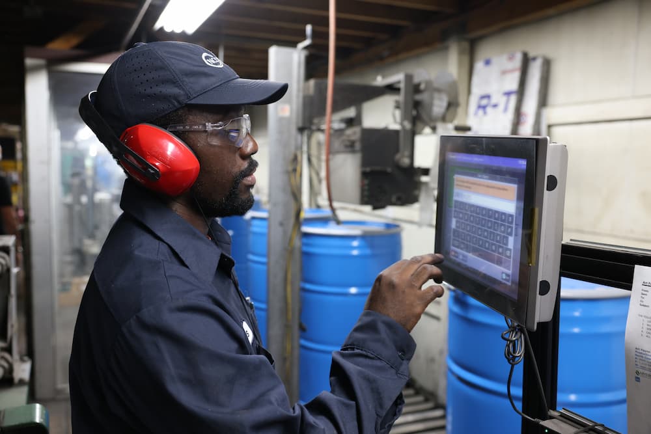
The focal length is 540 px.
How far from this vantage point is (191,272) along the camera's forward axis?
0.96 meters

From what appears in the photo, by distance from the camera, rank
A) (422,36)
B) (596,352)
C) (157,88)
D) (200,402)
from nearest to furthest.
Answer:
1. (200,402)
2. (157,88)
3. (596,352)
4. (422,36)

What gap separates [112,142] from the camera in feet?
3.48

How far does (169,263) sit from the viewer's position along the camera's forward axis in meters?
0.95

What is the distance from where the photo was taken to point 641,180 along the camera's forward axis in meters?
2.33

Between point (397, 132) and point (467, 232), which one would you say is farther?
point (397, 132)

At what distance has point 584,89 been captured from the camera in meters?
2.63

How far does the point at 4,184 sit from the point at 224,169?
4257mm

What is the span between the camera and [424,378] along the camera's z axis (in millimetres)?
3830

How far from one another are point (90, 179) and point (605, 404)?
387 cm

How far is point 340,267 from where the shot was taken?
2.86 meters

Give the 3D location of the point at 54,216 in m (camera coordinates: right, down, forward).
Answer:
(-1.85, 0.00, 3.64)

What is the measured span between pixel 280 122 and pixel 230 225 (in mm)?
1729

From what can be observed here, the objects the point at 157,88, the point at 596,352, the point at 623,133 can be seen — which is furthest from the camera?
the point at 623,133

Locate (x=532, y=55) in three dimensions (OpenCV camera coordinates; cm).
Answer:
(113, -88, 293)

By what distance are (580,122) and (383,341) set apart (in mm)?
2068

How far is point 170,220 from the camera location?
3.41ft

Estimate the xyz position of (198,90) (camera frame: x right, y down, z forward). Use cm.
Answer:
(-25, -25, 104)

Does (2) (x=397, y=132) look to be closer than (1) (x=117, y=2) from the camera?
Yes

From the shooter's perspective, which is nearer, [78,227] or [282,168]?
[282,168]

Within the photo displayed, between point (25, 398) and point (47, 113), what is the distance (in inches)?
68.1

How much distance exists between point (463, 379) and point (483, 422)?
158mm

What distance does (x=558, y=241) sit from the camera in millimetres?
948
